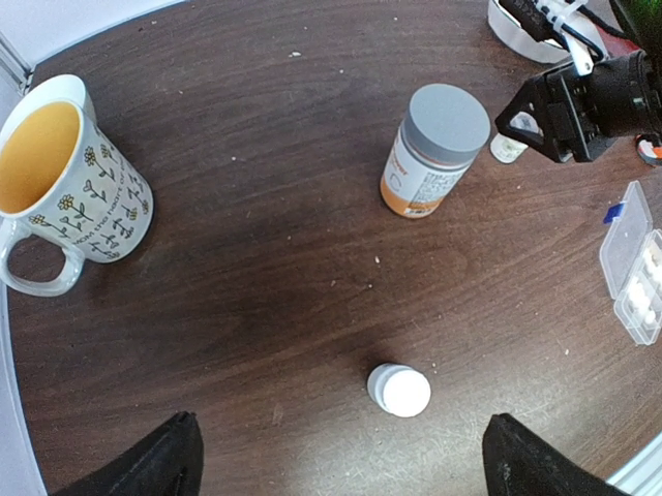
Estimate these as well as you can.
If someone behind the camera can't find the cream mug, should I say check to the right or left of the small white bottle seen at (398, 388)? Left.
To tow the cream mug toward the nearer side edge of the picture, do you pull it left? Yes.
